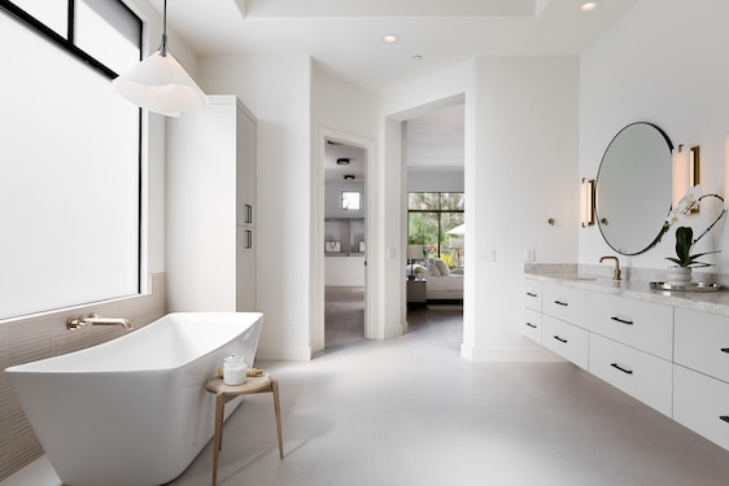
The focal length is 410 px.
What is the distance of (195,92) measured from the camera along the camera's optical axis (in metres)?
1.98

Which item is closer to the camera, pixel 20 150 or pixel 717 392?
pixel 717 392

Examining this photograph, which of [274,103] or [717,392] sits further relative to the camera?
[274,103]

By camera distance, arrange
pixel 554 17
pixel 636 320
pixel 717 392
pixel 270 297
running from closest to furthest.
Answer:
pixel 717 392, pixel 636 320, pixel 554 17, pixel 270 297

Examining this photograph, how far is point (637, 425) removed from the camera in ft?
8.05

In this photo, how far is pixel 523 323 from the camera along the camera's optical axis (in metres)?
3.74

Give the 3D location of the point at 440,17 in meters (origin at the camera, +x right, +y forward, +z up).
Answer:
(0.61, 3.27, 1.79)

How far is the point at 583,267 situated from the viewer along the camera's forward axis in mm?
3705

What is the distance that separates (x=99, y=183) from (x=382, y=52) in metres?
2.59

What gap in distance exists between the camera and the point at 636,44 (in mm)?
3009

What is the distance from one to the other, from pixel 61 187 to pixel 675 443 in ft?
12.2

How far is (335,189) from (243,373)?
891 cm

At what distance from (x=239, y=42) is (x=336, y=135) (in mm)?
1248

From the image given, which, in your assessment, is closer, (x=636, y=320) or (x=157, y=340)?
(x=636, y=320)

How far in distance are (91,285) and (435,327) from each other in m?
3.98

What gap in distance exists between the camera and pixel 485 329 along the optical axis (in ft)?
12.6

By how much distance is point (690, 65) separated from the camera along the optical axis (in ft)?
8.18

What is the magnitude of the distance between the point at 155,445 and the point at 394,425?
130 centimetres

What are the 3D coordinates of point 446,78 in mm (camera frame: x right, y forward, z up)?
(849, 4211, 1691)

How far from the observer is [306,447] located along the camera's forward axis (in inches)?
85.5

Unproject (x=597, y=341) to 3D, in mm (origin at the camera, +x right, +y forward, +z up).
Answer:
(1396, 2416, -591)

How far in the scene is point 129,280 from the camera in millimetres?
2995

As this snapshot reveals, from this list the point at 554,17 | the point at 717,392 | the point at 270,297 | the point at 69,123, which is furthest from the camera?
the point at 270,297
